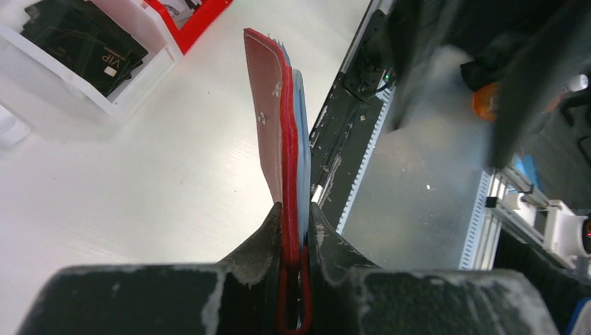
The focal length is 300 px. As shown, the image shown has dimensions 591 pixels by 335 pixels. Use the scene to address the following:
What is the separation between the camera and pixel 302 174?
0.105 meters

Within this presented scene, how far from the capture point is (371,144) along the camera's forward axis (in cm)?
57.7

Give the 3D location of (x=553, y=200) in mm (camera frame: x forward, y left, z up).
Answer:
(865, -735, -93)

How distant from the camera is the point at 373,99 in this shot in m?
0.588

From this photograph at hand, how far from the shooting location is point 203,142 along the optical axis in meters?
0.426

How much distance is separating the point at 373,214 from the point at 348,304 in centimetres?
55.6

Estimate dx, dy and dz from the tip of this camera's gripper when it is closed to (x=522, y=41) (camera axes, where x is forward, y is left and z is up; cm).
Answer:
(1.7, -12.6, 8.9)

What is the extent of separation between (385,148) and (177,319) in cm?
59.5

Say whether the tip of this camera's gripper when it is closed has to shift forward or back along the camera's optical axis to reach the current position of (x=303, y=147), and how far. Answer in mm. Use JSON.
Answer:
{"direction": "back", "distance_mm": 42}

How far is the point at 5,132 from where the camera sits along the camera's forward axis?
0.305 meters

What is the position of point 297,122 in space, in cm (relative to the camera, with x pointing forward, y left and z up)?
(10.7, 0.1, 1.6)

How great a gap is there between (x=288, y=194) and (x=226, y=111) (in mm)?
371

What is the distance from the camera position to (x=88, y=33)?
0.356m

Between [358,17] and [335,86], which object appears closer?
[335,86]

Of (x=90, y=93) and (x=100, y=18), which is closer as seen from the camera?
(x=90, y=93)

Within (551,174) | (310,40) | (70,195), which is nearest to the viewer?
(70,195)

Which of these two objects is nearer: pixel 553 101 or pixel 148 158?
pixel 553 101

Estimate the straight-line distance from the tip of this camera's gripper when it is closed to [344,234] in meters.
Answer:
0.402

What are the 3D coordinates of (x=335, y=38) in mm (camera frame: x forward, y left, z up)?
(555, -65, 241)

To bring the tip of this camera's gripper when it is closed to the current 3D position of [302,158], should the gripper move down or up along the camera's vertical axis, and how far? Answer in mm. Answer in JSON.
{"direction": "up", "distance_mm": 22}

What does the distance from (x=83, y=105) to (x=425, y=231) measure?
0.627 metres

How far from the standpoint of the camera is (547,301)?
89.0 cm

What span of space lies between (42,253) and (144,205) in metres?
0.112

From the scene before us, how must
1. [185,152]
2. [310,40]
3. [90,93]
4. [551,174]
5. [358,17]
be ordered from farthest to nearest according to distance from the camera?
1. [551,174]
2. [358,17]
3. [310,40]
4. [185,152]
5. [90,93]

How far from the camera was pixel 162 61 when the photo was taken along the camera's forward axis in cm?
37.1

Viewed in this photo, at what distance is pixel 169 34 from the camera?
1.180 feet

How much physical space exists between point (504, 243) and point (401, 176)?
0.542 metres
